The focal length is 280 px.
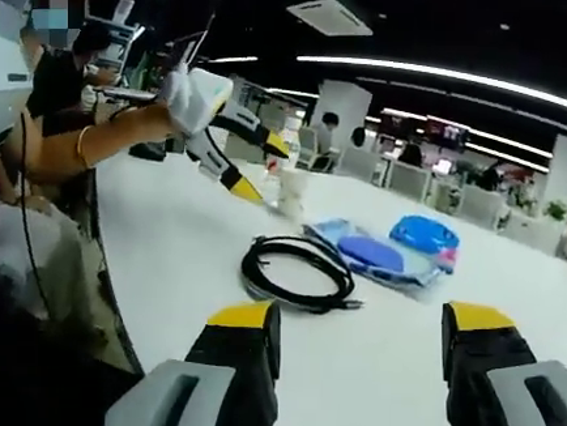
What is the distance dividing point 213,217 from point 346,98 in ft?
15.40

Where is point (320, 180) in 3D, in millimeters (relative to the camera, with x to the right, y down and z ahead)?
(139, -120, 1027)

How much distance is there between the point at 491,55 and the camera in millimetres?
2513

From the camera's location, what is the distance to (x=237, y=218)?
0.44 m

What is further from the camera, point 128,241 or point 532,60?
point 532,60

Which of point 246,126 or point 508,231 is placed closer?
point 246,126

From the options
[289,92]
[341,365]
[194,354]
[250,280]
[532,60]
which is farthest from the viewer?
[289,92]

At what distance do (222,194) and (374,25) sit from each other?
386.7cm

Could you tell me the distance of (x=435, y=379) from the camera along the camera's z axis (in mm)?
177

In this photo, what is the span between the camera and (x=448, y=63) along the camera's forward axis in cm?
322.9

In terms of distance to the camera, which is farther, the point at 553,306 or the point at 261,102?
the point at 261,102

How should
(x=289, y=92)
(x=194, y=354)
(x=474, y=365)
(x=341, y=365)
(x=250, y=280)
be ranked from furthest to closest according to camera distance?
1. (x=289, y=92)
2. (x=250, y=280)
3. (x=341, y=365)
4. (x=194, y=354)
5. (x=474, y=365)

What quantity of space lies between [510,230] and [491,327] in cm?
331.7

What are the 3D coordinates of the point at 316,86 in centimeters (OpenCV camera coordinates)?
(55.2, -236.6, 481.8)

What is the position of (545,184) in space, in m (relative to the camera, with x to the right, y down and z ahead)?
(4.437, -0.363, 3.162)

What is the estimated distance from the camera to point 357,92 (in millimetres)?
4427

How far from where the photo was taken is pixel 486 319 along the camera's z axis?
76 millimetres

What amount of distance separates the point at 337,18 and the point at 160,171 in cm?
363.4

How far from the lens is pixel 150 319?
19.0 cm

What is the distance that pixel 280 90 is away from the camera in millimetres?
5016

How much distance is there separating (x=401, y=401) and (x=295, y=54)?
17.687 ft

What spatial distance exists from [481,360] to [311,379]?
0.14 metres

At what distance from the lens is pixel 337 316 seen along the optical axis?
0.26 metres
